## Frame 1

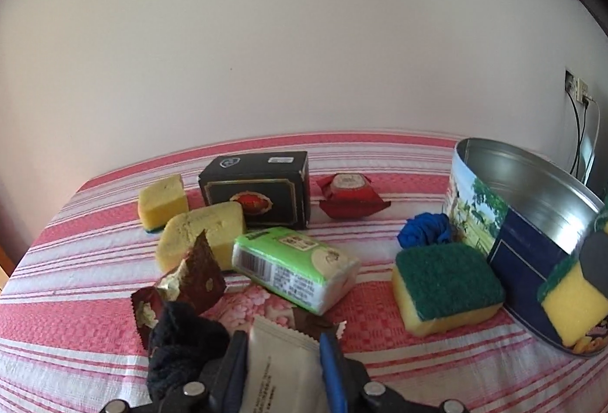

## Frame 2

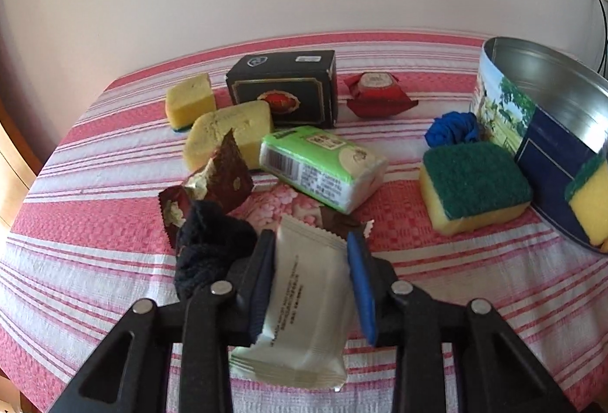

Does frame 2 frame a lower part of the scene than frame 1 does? Yes
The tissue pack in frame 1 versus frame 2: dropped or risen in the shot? Dropped
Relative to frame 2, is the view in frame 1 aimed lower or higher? Higher
